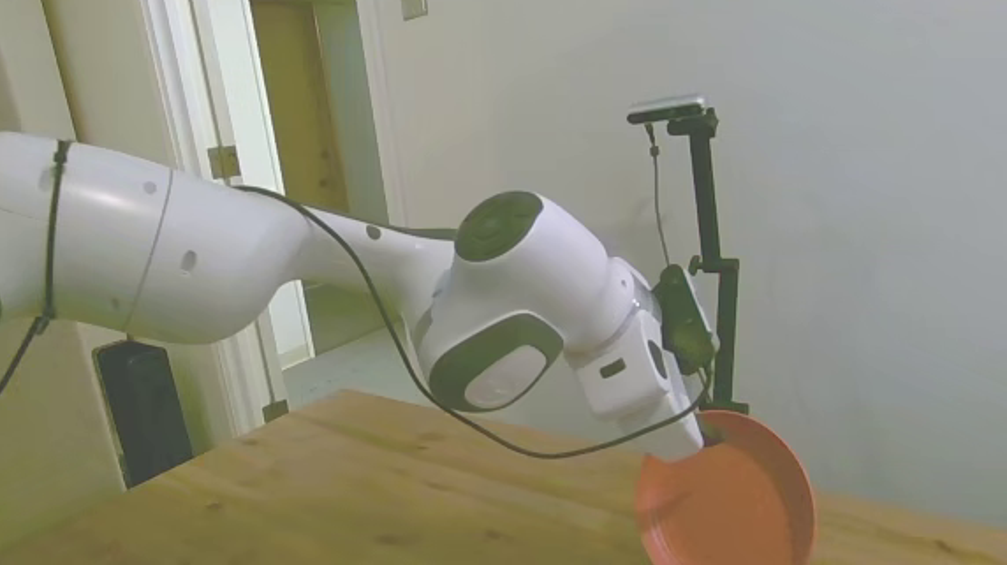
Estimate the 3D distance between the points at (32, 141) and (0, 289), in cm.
8.3
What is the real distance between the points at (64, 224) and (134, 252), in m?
0.037
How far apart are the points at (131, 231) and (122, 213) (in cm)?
1.1
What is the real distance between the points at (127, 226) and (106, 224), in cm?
1.1
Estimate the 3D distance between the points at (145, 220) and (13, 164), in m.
0.070
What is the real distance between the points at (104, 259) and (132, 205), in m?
0.034
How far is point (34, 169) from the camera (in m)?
0.370
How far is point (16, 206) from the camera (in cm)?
36.3
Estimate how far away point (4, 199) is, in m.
0.362
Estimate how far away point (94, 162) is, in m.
0.390
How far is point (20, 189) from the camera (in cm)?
36.5
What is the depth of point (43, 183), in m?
0.370
